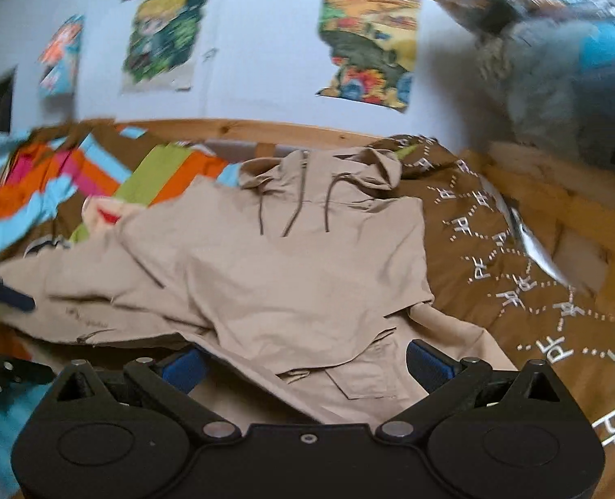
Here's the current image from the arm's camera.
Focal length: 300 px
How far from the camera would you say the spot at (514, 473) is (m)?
Somewhere near 0.033 m.
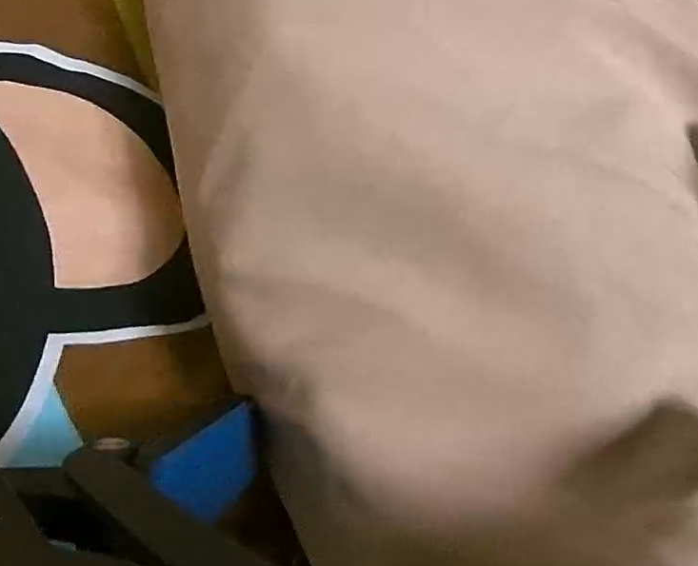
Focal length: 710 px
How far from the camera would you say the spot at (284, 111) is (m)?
Somewhere near 0.166 m.
